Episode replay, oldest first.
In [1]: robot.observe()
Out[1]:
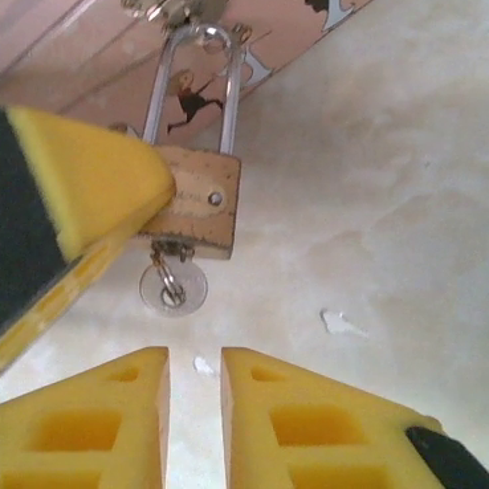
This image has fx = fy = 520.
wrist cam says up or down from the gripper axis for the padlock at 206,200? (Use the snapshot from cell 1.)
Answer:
up
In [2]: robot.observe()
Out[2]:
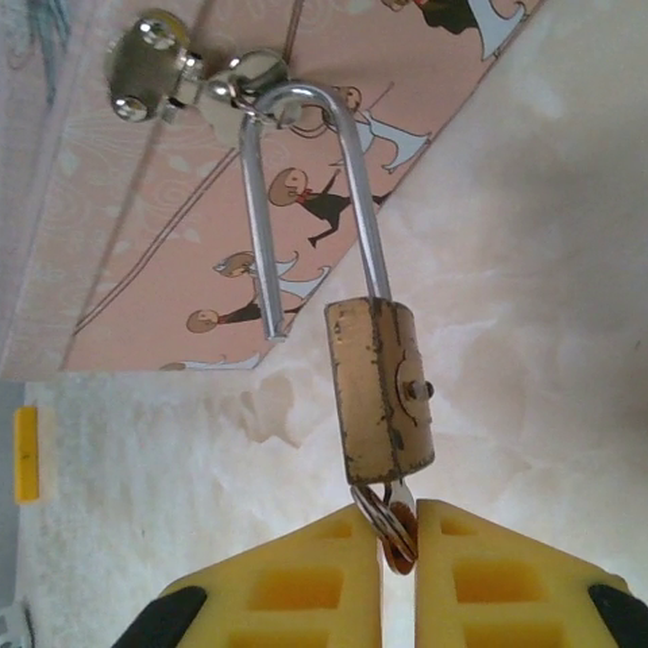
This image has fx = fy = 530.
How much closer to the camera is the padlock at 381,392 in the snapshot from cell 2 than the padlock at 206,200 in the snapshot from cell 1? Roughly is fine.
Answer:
54mm
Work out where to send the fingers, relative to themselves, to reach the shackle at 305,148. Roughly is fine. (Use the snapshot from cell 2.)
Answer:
left by 22mm; up by 56mm; forward by 67mm
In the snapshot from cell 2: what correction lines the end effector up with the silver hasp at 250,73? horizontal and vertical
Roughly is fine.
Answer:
left by 28mm; up by 73mm
